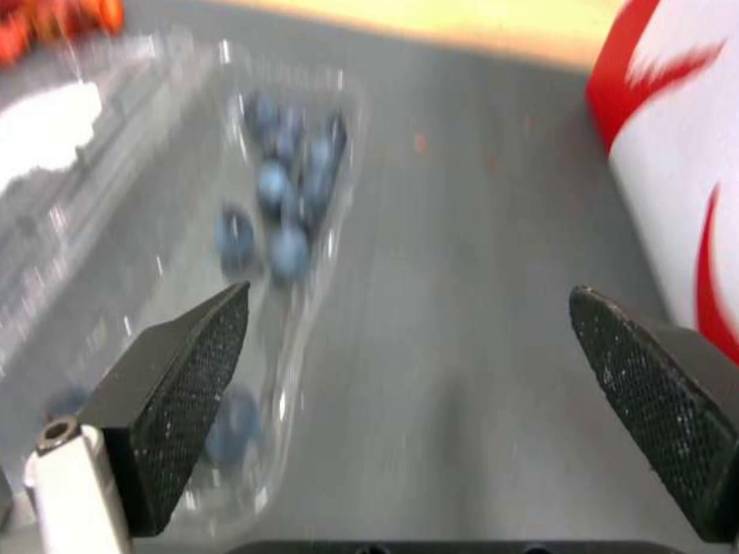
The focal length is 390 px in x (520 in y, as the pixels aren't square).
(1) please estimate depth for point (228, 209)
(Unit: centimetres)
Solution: 21.0
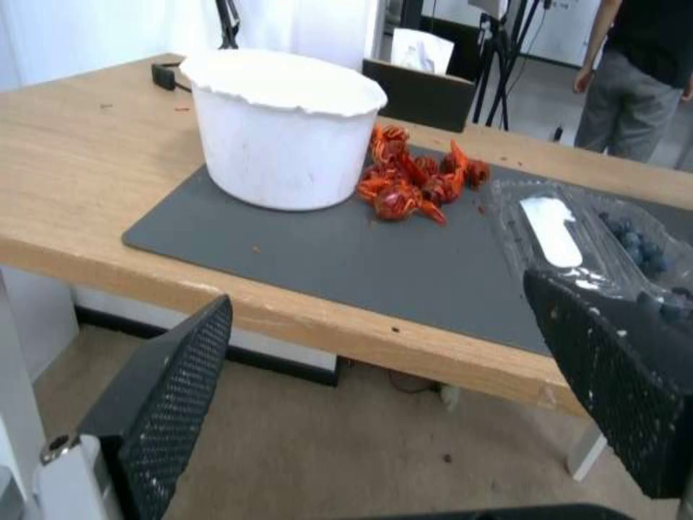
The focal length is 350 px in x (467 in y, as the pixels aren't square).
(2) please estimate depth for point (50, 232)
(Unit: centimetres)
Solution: 29.3
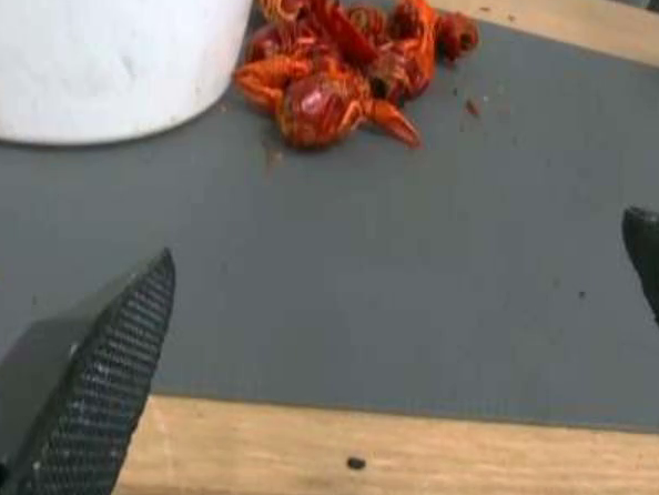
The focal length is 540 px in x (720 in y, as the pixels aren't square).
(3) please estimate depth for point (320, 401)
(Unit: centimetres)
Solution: 18.3
